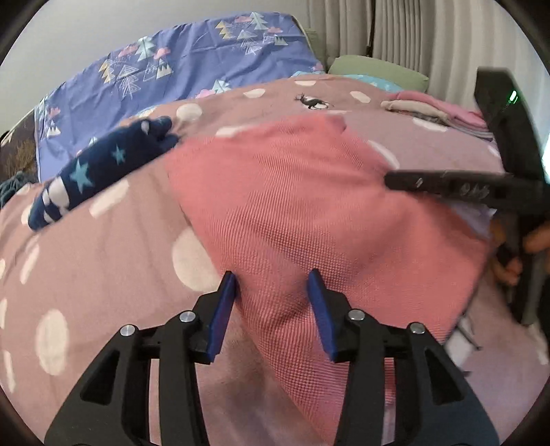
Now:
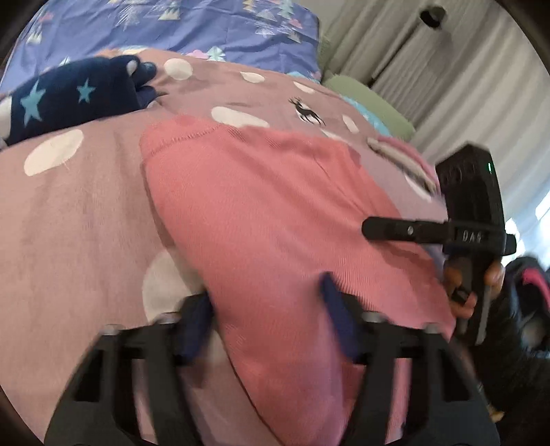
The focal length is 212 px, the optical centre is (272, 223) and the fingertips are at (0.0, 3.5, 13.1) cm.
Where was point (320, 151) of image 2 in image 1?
[302, 128]
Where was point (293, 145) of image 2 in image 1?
[277, 131]
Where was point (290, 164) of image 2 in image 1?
[276, 146]
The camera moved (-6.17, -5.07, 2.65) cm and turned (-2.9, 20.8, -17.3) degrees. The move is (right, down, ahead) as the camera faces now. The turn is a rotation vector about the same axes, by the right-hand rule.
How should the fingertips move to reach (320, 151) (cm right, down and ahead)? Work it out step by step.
Same point in image 1: (302, 128)
Lens distortion: small
With the camera's turn undone = (302, 128) rotated by (2.9, -20.8, 17.3) degrees = (254, 118)
Disparity in x = 254 - 320 = -66 px
Pixels from centre = 254 - 272 = -18 px
Depth = (focal length × move right - pixels from centre × move ahead) / disparity = (212 × (-6.17) - (-18) × 2.65) / (-66) = (-1308.04 - (-47.7)) / (-66) = -1260.34 / (-66) = 19.1 cm
Right of the camera ≈ 4.6 cm
Down from the camera ≈ -6.9 cm
From the fingertips = (right, down, depth) - fingertips = (4.6, -6.9, 19.1) - (0.0, 3.5, 13.1) = (4.6, -10.4, 6.0) cm
Between the fingers? no
